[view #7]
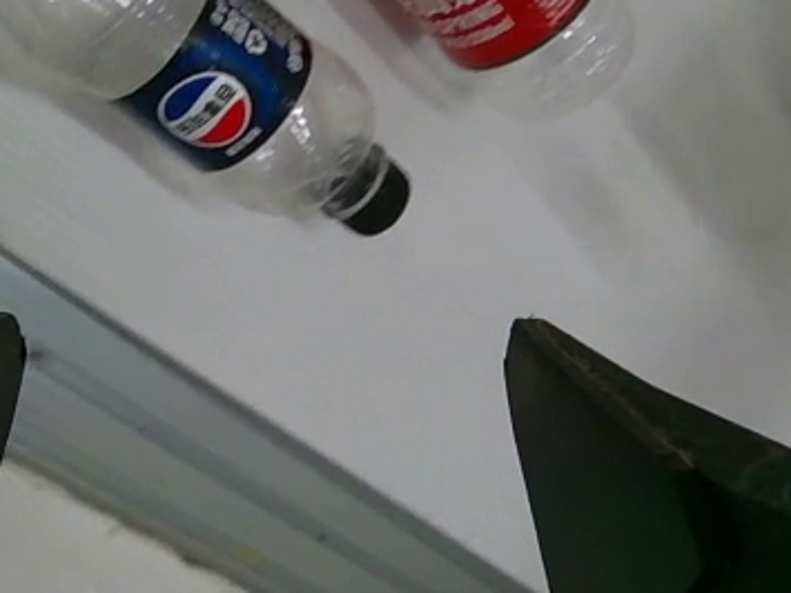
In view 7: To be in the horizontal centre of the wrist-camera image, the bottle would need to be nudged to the right.
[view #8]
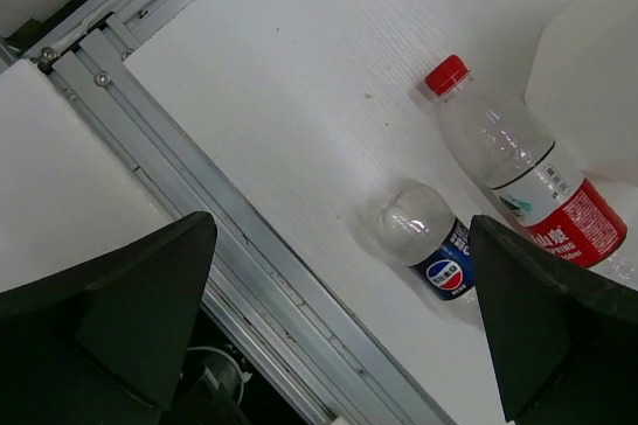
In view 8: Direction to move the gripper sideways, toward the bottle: right.
